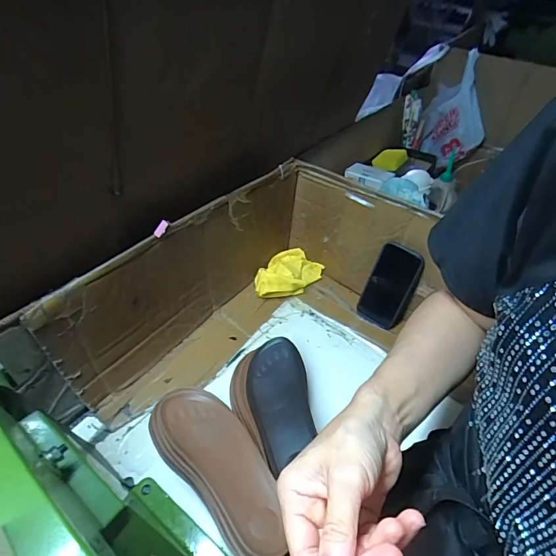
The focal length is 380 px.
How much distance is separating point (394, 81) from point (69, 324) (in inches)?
63.80

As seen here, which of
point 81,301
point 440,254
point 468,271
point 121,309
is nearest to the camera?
point 468,271

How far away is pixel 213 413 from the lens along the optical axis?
1.870ft

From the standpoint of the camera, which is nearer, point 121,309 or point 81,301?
point 81,301

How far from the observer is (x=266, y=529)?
43.8cm

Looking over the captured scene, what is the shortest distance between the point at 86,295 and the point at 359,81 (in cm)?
67.3

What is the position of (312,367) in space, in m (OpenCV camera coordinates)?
(0.064, 0.166, 0.711)

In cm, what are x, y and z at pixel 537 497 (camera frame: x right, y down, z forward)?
(15.6, 13.2, 22.9)

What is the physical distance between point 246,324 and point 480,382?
0.521m

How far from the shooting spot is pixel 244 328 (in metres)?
0.754

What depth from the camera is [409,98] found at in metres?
1.043

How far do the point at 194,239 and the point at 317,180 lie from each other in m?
0.264

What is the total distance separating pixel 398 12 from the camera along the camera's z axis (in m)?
0.792

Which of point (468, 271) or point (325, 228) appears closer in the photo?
point (468, 271)

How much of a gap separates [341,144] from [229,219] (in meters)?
0.445

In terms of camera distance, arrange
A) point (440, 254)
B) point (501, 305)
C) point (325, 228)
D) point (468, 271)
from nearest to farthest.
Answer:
1. point (501, 305)
2. point (468, 271)
3. point (440, 254)
4. point (325, 228)

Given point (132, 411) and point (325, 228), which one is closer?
point (132, 411)

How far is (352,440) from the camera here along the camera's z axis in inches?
9.90

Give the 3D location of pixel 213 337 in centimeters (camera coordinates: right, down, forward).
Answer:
(-12.3, 11.4, 72.7)

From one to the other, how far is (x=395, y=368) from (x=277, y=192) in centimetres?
48.5

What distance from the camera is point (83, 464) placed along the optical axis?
0.374 m

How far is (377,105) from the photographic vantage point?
5.440 feet

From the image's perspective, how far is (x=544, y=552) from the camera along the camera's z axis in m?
0.225
